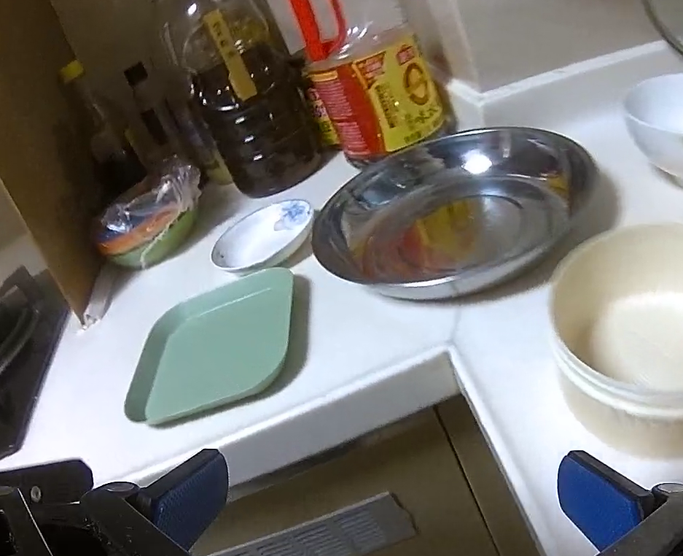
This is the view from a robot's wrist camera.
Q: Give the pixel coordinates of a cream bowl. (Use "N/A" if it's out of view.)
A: [668, 332]
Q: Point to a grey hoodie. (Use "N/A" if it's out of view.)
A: N/A
